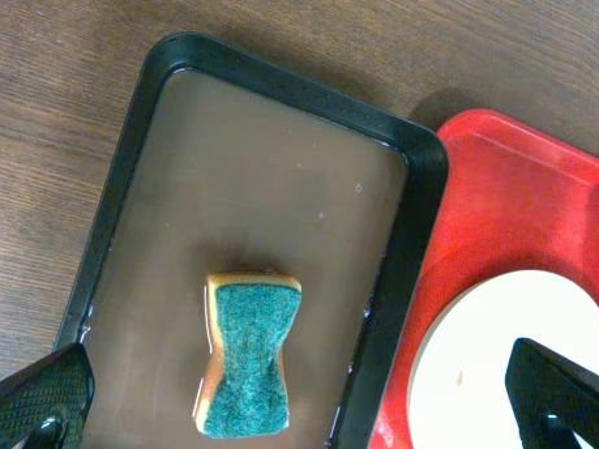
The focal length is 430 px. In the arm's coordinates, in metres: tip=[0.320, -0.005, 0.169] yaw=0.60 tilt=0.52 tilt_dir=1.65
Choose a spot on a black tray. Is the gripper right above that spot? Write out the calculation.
Black tray: at (274, 187)
Spot straight below the gripper: (222, 265)
Gap right in the picture ~ 0.033 m
Gap up in the picture ~ 0.050 m
Picture right, in the arm's axes = (cos(yaw), sin(yaw)) = (cos(0.60), sin(0.60)) = (0.825, 0.565)
Picture up, in the arm's axes = (-sin(yaw), cos(yaw)) = (-0.565, 0.825)
Move = gap right * picture right + gap up * picture up = 0.033 * (0.825, 0.565) + 0.050 * (-0.565, 0.825) = (-0.001, 0.060) m
Target = tip + move = (0.320, -0.005) + (-0.001, 0.060) = (0.319, 0.055) m
Length of the move = sqrt((-0.001)**2 + 0.060**2) = 0.060 m
Lined up (within 0.02 m)? 0.060 >= 0.02, so no
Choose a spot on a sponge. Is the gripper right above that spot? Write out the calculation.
Sponge: at (247, 358)
Spot straight below the gripper: (222, 265)
Gap right in the picture ~ 0.012 m
Gap up in the picture ~ -0.050 m
Picture right, in the arm's axes = (cos(yaw), sin(yaw)) = (cos(0.60), sin(0.60)) = (0.825, 0.565)
Picture up, in the arm's axes = (-sin(yaw), cos(yaw)) = (-0.565, 0.825)
Move = gap right * picture right + gap up * picture up = 0.012 * (0.825, 0.565) + (-0.050) * (-0.565, 0.825) = (0.038, -0.034) m
Target = tip + move = (0.320, -0.005) + (0.038, -0.034) = (0.358, -0.039) m
Length of the move = sqrt(0.038**2 + (-0.034)**2) = 0.051 m
Lined up (within 0.02 m)? 0.051 >= 0.02, so no
